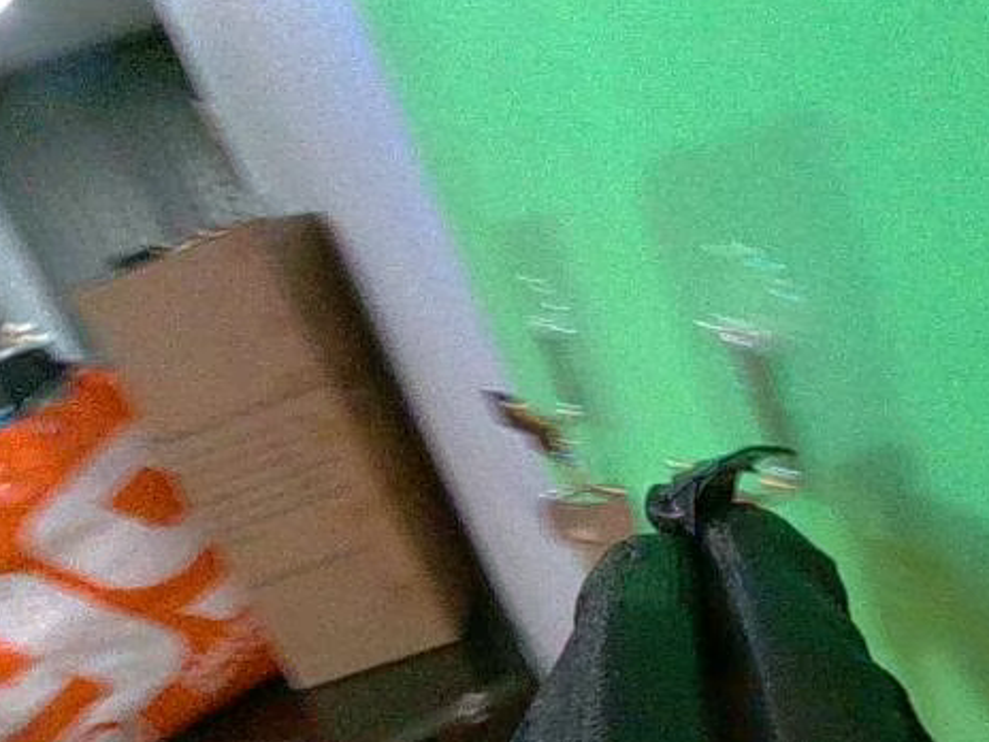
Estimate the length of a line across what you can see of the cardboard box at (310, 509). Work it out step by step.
Real size ≈ 39.9 cm
Opposite edges: (190, 245), (380, 662)
Apparent size = √((380 - 190)² + (662 - 245)²) = 458 px
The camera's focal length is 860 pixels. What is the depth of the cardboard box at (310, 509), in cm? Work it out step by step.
Distance = focal length · real size / apparent size = 860 · 39.9 / 458 = 74.9 cm
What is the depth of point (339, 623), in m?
0.795
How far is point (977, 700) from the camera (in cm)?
11.4
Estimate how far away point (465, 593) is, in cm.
83.8
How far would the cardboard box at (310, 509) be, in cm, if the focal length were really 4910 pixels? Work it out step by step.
Distance = focal length · real size / apparent size = 4910 · 39.9 / 458 = 427.7 cm
